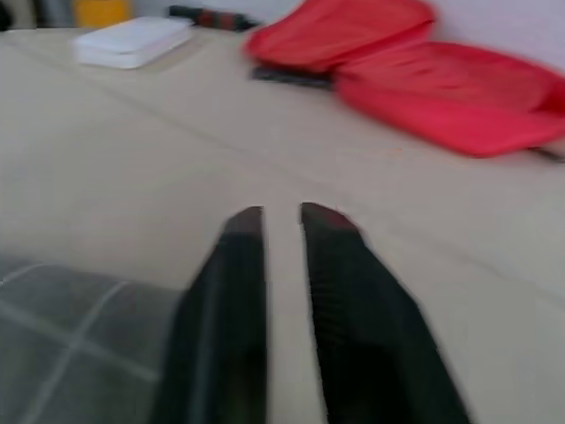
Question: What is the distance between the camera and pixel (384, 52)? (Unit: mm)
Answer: 529 millimetres.

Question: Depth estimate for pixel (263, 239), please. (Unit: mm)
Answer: 77 millimetres.

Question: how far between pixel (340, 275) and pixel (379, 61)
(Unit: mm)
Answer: 491 millimetres.

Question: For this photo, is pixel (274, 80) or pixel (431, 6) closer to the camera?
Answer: Pixel (274, 80).

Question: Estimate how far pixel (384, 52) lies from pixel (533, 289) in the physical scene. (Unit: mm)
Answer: 384 millimetres.

